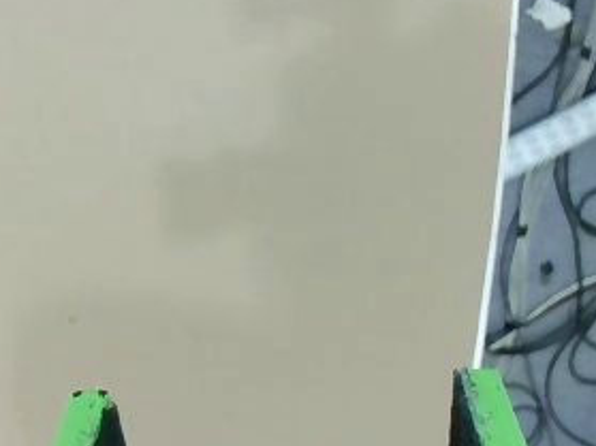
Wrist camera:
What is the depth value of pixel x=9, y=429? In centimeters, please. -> Approximately 35 centimeters.
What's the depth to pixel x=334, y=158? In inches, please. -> That's 13 inches.
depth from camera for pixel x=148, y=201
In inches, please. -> 13 inches.
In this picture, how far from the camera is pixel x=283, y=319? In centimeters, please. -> 34 centimeters, roughly.
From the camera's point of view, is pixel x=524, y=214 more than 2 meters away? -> no
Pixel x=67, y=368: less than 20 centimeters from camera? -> no
